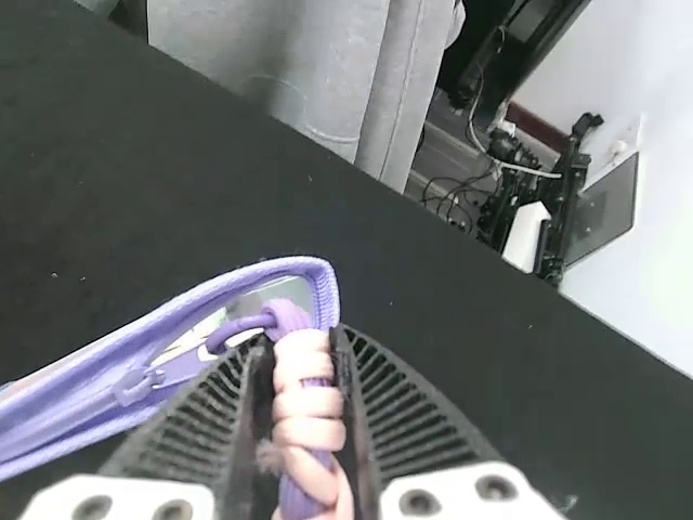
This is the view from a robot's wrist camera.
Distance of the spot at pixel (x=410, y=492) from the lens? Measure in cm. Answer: about 7.7 centimetres
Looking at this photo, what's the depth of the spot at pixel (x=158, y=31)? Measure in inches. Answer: about 22.3 inches
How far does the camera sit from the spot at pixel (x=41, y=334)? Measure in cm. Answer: about 31.5 centimetres
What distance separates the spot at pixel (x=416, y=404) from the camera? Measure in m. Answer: about 0.099 metres
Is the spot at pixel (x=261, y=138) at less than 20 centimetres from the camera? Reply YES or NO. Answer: NO
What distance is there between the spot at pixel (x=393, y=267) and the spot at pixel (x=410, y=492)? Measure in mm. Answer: about 342 millimetres
